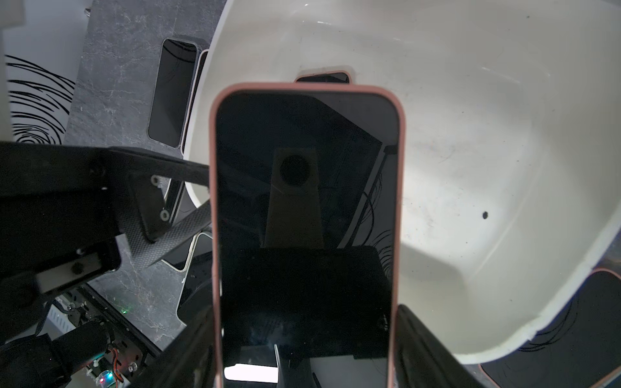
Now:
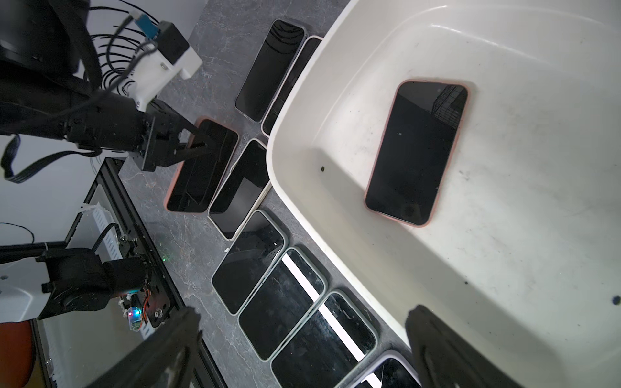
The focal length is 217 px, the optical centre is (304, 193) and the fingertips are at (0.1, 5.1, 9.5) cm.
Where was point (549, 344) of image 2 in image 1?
[452, 264]
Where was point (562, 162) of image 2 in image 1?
[428, 120]
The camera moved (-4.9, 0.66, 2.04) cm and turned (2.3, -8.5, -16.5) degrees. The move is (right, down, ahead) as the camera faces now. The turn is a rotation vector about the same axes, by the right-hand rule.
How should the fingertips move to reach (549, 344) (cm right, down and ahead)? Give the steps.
Same point in image 1: (452, 264)
Lens distortion: small
With the camera's turn undone = (452, 264) rotated by (-2.3, 8.5, 16.5) degrees = (475, 332)
Parallax in x = 475 - 549 = -74 px
Pixels from centre = 475 - 304 = 171 px
Depth = (focal length × move right - pixels from centre × move ahead) / parallax = (217 × (-4.9) - 171 × 2.04) / (-74) = (-1063.3 - 348.84) / (-74) = -1412.14 / (-74) = 19.1 cm
Right of the camera ≈ 21.6 cm
Down from the camera ≈ 12.4 cm
Offset = (right, down, depth) - fingertips = (21.6, 12.4, 19.1) - (0.1, 5.1, 9.5) = (21.5, 7.3, 9.6) cm
Would the fingertips close on that exact spot? no
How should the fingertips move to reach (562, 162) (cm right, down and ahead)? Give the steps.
Same point in image 1: (428, 120)
Lens distortion: small
With the camera's turn undone = (428, 120) rotated by (-2.3, 8.5, 16.5) degrees = (490, 169)
Parallax in x = 490 - 562 = -72 px
Pixels from centre = 490 - 304 = 186 px
Depth = (focal length × move right - pixels from centre × move ahead) / parallax = (217 × (-4.9) - 186 × 2.04) / (-72) = (-1063.3 - 379.44) / (-72) = -1442.74 / (-72) = 20.0 cm
Right of the camera ≈ 23.8 cm
Down from the camera ≈ -2.7 cm
Offset = (right, down, depth) - fingertips = (23.8, -2.7, 20.0) - (0.1, 5.1, 9.5) = (23.7, -7.8, 10.5) cm
Would the fingertips close on that exact spot? no
